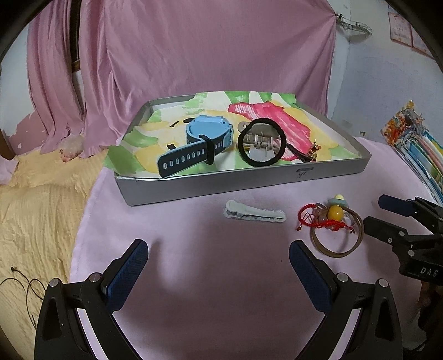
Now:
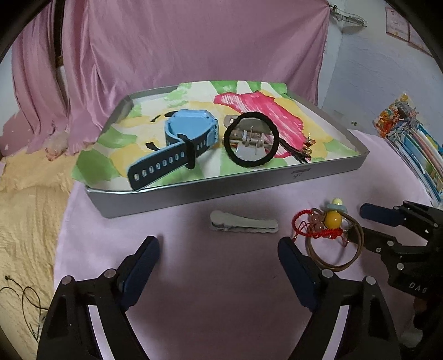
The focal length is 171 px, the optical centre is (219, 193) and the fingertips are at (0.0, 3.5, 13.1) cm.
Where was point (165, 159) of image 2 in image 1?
[189, 153]
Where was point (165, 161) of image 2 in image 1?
[189, 155]
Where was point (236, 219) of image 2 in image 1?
[248, 209]
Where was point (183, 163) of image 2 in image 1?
[203, 159]
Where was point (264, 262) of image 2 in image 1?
[272, 246]
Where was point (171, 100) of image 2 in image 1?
[188, 107]
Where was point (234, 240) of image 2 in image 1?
[246, 227]
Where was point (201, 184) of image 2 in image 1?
[218, 177]
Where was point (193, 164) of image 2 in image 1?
[212, 160]
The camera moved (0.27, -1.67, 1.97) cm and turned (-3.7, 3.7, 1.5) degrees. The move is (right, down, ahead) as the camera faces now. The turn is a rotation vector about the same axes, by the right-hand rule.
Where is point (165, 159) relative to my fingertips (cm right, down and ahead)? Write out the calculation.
Same point in image 1: (189, 153)
Lens distortion: too large to triangulate
Depth ≈ 11.1 cm
Right of the camera = (x − centre x) × depth ÷ focal length = (165 − 219) × 11.1 ÷ 171 = -3.5 cm
Down from the camera = (y − centre y) × depth ÷ focal length = (159 − 193) × 11.1 ÷ 171 = -2.2 cm
From the fingertips = (right, down, depth) − fingertips = (-3.5, -2.2, 11.1) − (0.0, 3.5, 13.1) = (-3.5, -5.7, -2.0) cm
Between the fingers? no
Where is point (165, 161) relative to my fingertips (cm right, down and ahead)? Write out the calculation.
Same point in image 1: (189, 155)
Lens distortion: small
Corrected for the turn = (189, 155) rotated by (3.7, -3.7, -1.5) degrees = (176, 144)
Parallax in y = 144 − 161 = -17 px
Pixels from centre = 144 − 193 = -49 px
Depth = (focal length × move down − pixels from centre × move ahead) ÷ parallax = (171 × (-1.67) − (-49) × 1.97) ÷ (-17) = (-285.57 − (-96.53)) ÷ (-17) = -189.04 ÷ (-17) = 11.1 cm
Right of the camera ≈ -3.7 cm
Down from the camera ≈ -2.2 cm
From the fingertips = (right, down, depth) − fingertips = (-3.7, -2.2, 11.1) − (0.0, 3.5, 13.1) = (-3.7, -5.7, -2.0) cm
Between the fingers? no
